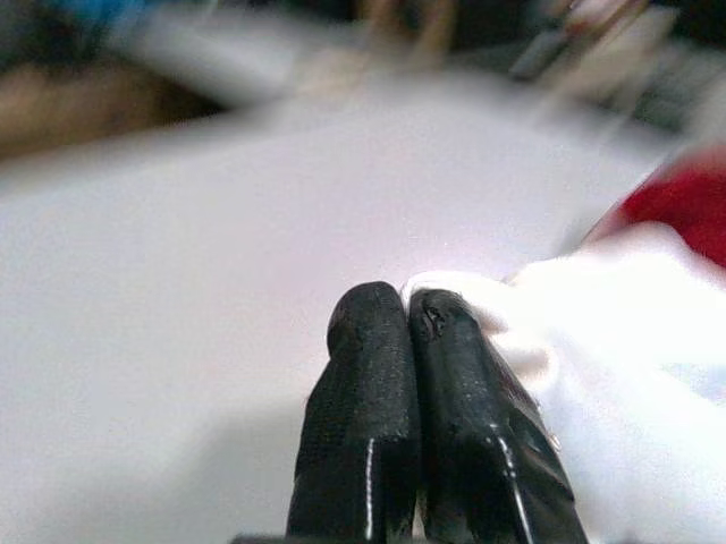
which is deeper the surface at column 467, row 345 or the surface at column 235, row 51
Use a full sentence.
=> Comparing the surface at column 467, row 345 with the surface at column 235, row 51, the object at greater depth is the surface at column 235, row 51.
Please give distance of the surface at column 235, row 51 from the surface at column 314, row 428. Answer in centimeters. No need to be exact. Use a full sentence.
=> The distance of the surface at column 235, row 51 from the surface at column 314, row 428 is about 98 cm.
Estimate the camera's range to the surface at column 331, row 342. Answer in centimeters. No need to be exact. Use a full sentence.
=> From the viewpoint of this photo, the surface at column 331, row 342 is 8 cm away.
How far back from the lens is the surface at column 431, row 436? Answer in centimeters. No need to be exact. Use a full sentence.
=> Measured from the camera, the surface at column 431, row 436 is 6 cm away.
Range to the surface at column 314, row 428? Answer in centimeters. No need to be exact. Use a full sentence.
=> Judging by eye, the surface at column 314, row 428 is 6 cm from the camera.
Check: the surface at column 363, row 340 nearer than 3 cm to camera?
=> nope
